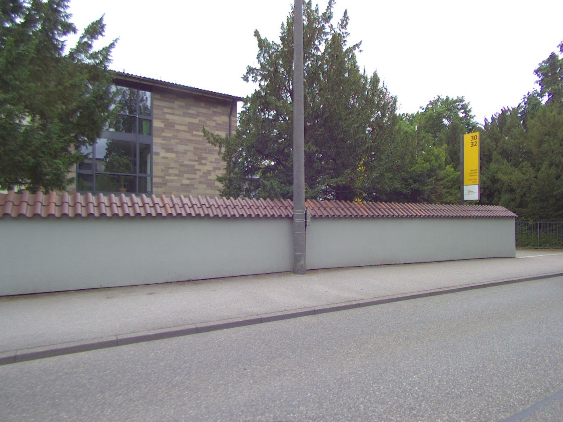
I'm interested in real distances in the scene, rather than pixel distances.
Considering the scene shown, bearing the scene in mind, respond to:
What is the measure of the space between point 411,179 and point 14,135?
12325 mm

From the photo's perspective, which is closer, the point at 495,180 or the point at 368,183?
the point at 368,183

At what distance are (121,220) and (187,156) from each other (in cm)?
1304

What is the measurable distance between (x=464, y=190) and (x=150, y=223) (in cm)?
1219

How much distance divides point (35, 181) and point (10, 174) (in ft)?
3.36

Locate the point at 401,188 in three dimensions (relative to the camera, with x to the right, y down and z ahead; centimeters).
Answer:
(450, -82, 1302)

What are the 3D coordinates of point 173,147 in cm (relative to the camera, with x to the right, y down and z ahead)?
(-602, -341, 1926)

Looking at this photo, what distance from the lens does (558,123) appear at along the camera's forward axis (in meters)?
20.5

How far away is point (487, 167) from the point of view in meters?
24.3

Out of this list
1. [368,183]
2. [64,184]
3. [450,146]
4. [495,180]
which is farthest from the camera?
[450,146]

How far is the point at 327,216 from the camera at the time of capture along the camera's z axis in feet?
32.8

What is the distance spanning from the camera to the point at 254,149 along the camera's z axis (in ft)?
39.0

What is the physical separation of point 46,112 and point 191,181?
10.00 metres

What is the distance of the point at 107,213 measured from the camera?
23.0 ft

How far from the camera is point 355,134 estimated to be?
1088 centimetres

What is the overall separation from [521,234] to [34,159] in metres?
24.8

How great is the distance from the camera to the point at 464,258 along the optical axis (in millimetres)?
12777

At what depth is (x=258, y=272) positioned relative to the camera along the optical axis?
28.6ft

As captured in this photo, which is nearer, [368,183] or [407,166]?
[368,183]

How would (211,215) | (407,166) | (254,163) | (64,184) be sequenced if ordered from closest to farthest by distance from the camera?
(211,215) → (64,184) → (254,163) → (407,166)

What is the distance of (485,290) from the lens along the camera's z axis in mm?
7503

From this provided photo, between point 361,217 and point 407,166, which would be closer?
point 361,217

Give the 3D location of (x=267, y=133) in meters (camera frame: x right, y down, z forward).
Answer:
(-0.45, -2.42, 11.25)
